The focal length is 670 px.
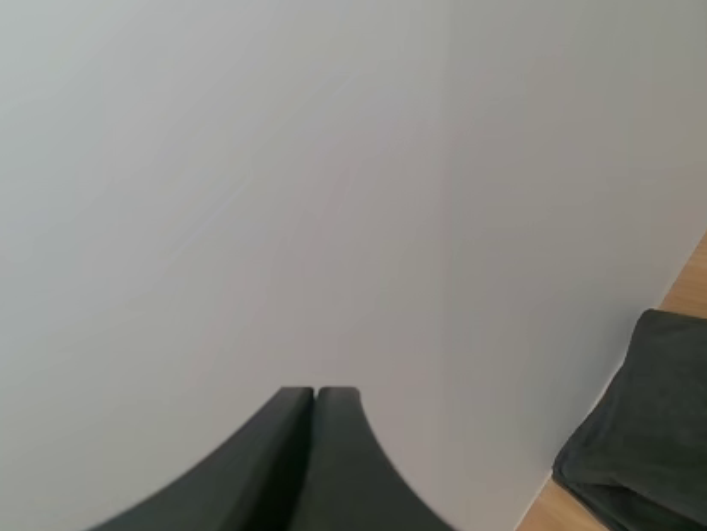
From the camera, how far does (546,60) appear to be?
53.0cm

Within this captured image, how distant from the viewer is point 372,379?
527 millimetres

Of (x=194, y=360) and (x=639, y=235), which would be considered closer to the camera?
(x=194, y=360)

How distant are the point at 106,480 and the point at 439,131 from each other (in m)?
0.34

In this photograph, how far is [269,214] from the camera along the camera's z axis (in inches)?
18.61

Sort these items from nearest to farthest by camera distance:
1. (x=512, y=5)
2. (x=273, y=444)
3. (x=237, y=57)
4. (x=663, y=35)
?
(x=273, y=444) → (x=237, y=57) → (x=512, y=5) → (x=663, y=35)

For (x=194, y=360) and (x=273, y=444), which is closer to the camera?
(x=273, y=444)

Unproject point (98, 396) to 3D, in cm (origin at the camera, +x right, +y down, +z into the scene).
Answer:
(-16.9, 8.7, 45.3)

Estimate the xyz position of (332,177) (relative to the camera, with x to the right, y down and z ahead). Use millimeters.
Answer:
(-14, -64, 484)

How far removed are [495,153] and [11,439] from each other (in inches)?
15.74

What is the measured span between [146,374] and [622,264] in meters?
0.42

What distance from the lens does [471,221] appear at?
534mm

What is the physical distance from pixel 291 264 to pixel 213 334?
7.4 cm

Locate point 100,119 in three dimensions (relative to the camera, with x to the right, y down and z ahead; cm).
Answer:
(-15.8, -9.2, 42.1)

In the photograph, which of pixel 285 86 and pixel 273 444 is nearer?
pixel 273 444

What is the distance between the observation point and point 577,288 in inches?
23.03

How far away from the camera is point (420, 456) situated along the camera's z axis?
21.94 inches

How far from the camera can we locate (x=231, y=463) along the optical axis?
0.289 feet

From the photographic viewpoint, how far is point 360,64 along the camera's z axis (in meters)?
0.47

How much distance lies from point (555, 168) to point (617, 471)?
10.11 inches

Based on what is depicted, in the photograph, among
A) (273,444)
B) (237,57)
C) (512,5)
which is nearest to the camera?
(273,444)

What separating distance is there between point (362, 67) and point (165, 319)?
0.22m

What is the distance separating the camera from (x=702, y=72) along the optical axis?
591 millimetres
